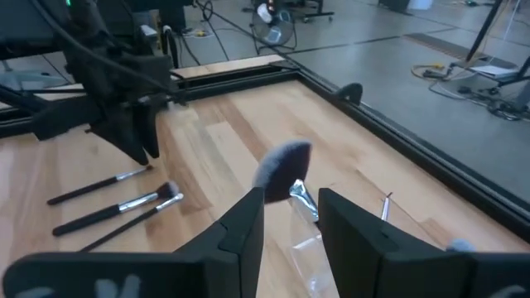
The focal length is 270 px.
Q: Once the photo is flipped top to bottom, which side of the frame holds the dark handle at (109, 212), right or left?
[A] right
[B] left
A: [B] left
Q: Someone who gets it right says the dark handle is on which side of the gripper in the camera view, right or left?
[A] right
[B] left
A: [B] left
